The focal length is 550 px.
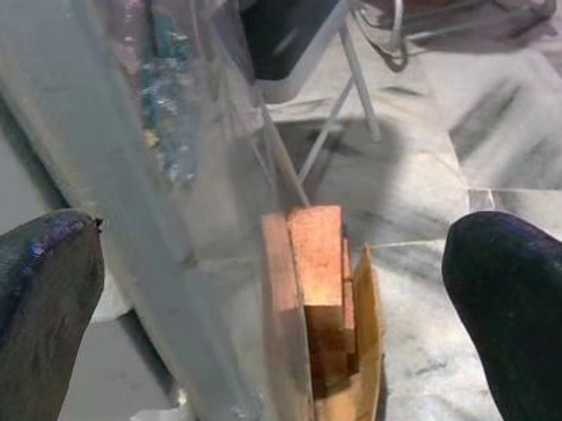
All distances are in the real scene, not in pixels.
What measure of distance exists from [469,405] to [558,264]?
0.874m

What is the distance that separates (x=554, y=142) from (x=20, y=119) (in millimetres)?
1300

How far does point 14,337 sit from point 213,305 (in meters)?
0.203

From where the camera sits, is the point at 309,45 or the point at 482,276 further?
the point at 309,45

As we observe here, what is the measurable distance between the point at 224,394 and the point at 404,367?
67.8 centimetres

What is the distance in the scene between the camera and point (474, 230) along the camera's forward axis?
9.9cm

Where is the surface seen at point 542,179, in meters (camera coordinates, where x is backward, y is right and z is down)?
(-1.188, 0.543, -0.065)

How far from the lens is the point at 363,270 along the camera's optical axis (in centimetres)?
100.0

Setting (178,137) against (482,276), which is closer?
(482,276)

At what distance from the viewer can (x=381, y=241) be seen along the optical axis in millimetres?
1117

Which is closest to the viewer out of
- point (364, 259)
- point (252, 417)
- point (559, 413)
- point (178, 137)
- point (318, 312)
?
point (559, 413)

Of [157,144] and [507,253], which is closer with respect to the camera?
[507,253]

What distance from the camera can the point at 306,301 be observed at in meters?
0.800

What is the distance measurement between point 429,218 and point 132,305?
3.200ft

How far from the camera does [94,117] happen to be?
180mm

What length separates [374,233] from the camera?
1.135 meters

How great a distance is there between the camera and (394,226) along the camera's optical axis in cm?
114.1

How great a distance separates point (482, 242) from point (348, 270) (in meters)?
0.833

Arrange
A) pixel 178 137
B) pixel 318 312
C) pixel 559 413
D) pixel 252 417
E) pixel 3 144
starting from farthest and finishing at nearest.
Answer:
pixel 318 312
pixel 252 417
pixel 178 137
pixel 3 144
pixel 559 413

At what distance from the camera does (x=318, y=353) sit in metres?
0.871

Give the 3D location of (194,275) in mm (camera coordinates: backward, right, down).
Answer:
(-243, -39, 29)

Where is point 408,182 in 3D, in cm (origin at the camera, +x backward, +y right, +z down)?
(-123.5, 27.7, -6.3)

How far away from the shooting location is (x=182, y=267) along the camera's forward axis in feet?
0.765
